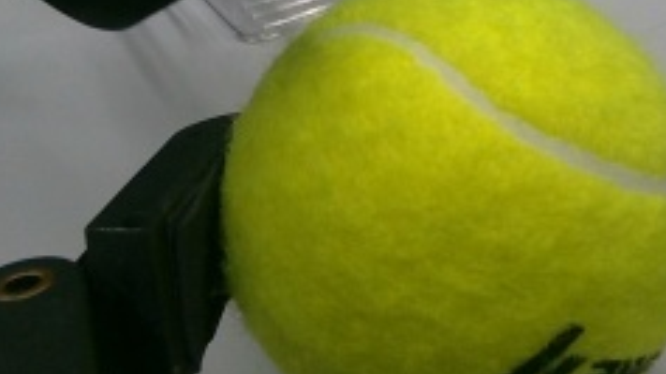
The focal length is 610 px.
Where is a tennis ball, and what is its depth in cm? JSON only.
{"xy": [467, 212], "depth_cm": 5.0}
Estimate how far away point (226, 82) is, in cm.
22.5
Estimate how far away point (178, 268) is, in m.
0.069
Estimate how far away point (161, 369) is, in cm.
6.8
